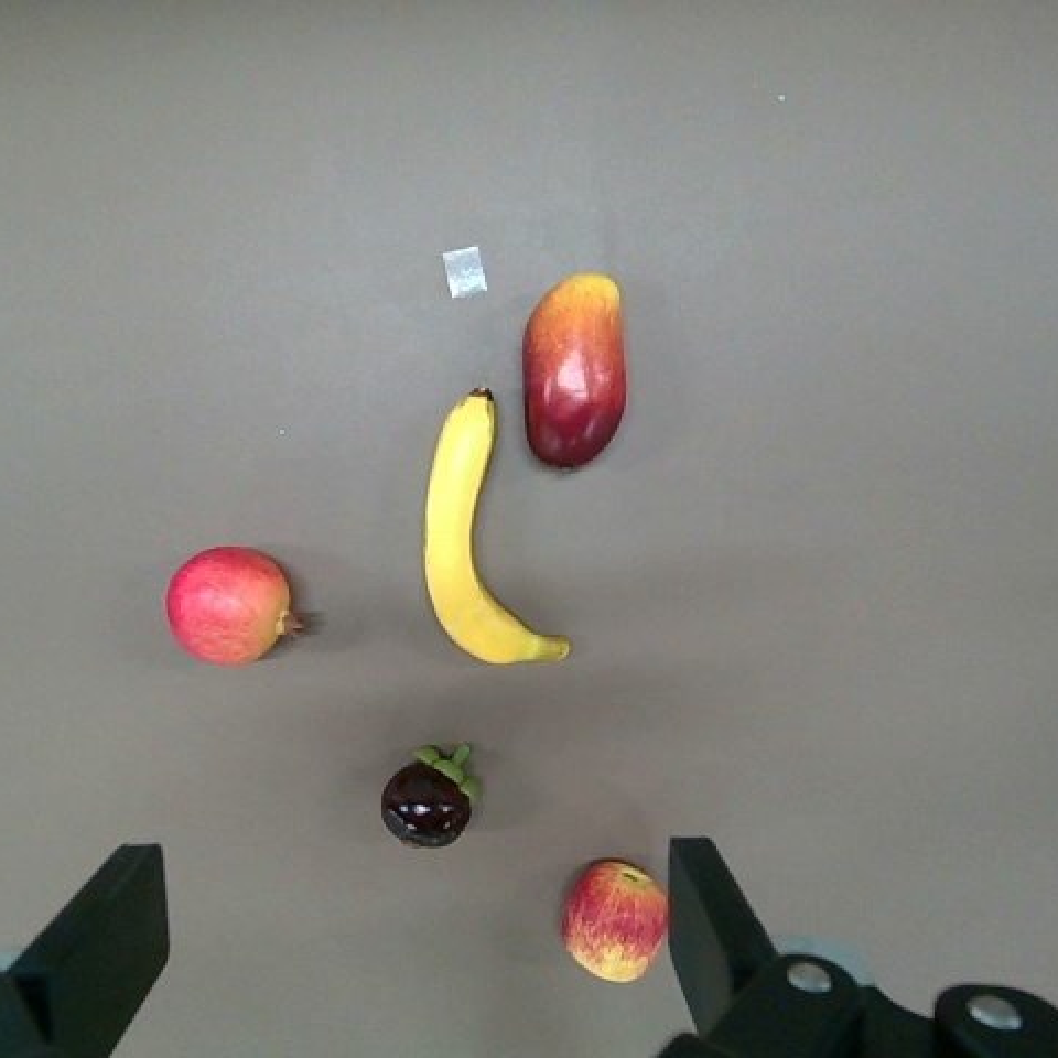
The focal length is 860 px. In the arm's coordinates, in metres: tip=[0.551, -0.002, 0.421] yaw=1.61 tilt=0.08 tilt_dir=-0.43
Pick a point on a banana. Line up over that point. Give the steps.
Banana: pixel (450, 536)
Where the gripper would land: (485, 527)
Offset right in the image ≈ -0.021 m
Offset up in the image ≈ 0.000 m
Image right, in the arm's axes = (cos(yaw), sin(yaw)) = (cos(1.61), sin(1.61)) = (-0.039, 0.999)
Image up, in the arm's axes = (-sin(yaw), cos(yaw)) = (-0.999, -0.039)
Move = offset right × image right + offset up × image up = -0.021 × (-0.039, 0.999) + 0.000 × (-0.999, -0.039) = (0.001, -0.021) m
Target = tip + move = (0.551, -0.002) + (0.001, -0.021) = (0.552, -0.023) m
Distance to move = √(0.001² + (-0.021)²) = 0.021 m
Already lined up (within 0.02 m)? 0.021 ≥ 0.02, so no
